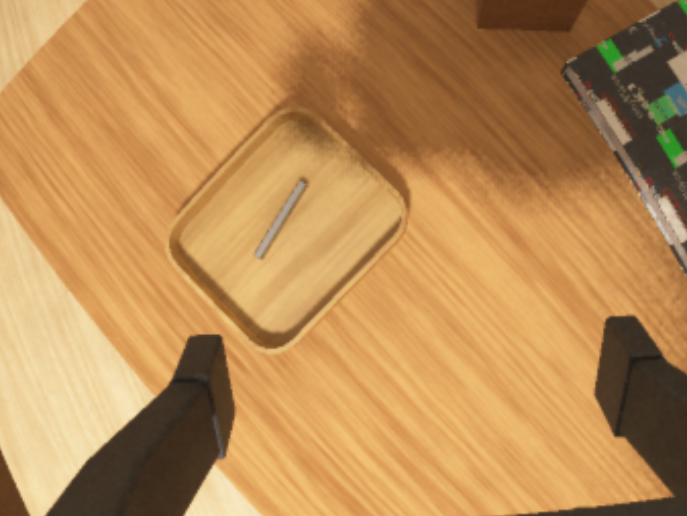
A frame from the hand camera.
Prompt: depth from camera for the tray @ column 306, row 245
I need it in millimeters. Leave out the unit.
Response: 303

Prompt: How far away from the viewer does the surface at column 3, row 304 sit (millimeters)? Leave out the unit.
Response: 324

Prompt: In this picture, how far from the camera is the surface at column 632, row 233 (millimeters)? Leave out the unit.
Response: 289

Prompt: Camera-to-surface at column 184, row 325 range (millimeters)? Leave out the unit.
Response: 311

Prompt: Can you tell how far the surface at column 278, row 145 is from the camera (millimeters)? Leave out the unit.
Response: 306

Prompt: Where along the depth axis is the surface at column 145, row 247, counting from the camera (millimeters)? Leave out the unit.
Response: 315

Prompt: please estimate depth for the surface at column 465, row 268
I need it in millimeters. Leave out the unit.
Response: 297

